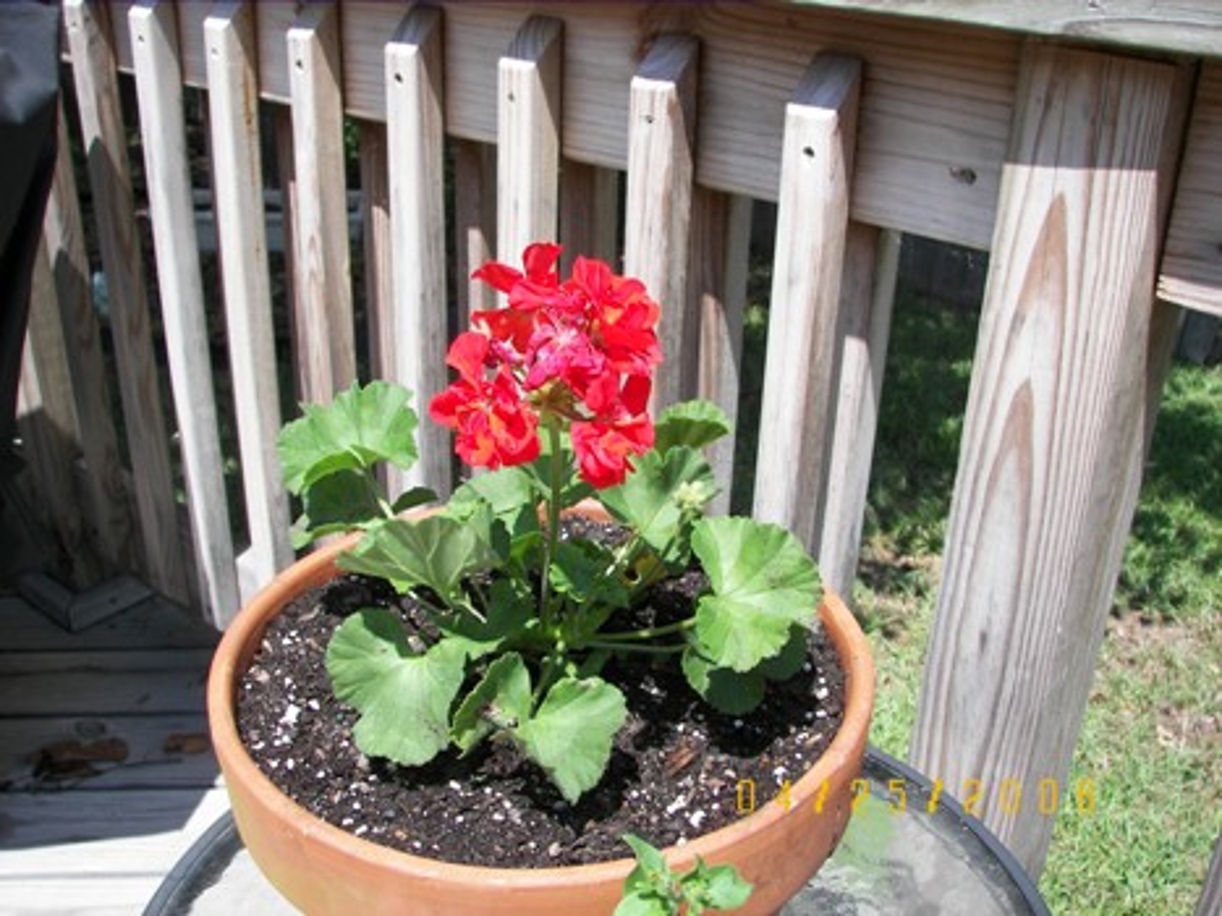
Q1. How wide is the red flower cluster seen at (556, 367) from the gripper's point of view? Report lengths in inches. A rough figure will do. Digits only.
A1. 4

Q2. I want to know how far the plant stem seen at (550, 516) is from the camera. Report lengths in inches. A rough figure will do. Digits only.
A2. 37

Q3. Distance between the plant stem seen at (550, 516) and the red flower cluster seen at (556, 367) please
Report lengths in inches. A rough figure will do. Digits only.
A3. 5

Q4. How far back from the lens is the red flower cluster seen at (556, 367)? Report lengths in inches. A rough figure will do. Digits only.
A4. 33

